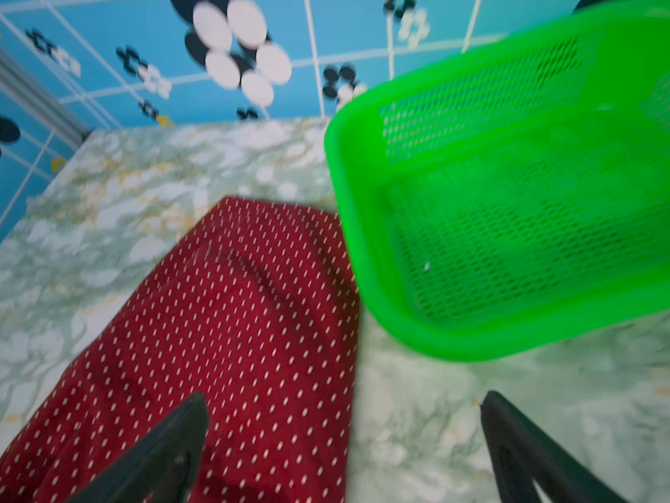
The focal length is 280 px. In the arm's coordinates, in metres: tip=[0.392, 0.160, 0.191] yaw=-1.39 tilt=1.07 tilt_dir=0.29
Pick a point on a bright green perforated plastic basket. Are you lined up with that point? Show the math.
Bright green perforated plastic basket: pixel (527, 167)
Where the gripper would land if lowered vertically: (375, 435)
Error right in the picture ≈ 0.199 m
Error up in the picture ≈ 0.254 m
Picture right, in the arm's axes = (cos(yaw), sin(yaw)) = (cos(-1.39), sin(-1.39)) = (0.180, -0.984)
Picture up, in the arm's axes = (-sin(yaw), cos(yaw)) = (0.984, 0.180)
Move = error right × picture right + error up × picture up = 0.199 × (0.180, -0.984) + 0.254 × (0.984, 0.180) = (0.286, -0.150) m
Target = tip + move = (0.392, 0.160) + (0.286, -0.150) = (0.678, 0.010) m
Distance to move = √(0.286² + (-0.150)²) = 0.323 m
Lined up (within 0.02 m)? 0.323 ≥ 0.02, so no
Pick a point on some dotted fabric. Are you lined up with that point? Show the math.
Dotted fabric: pixel (235, 325)
Where the gripper would land if lowered vertically: (375, 435)
Error right in the picture ≈ -0.146 m
Error up in the picture ≈ 0.094 m
Picture right, in the arm's axes = (cos(yaw), sin(yaw)) = (cos(-1.39), sin(-1.39)) = (0.180, -0.984)
Picture up, in the arm's axes = (-sin(yaw), cos(yaw)) = (0.984, 0.180)
Move = error right × picture right + error up × picture up = -0.146 × (0.180, -0.984) + 0.094 × (0.984, 0.180) = (0.066, 0.161) m
Target = tip + move = (0.392, 0.160) + (0.066, 0.161) = (0.458, 0.321) m
Distance to move = √(0.066² + 0.161²) = 0.174 m
Lined up (within 0.02 m)? 0.174 ≥ 0.02, so no
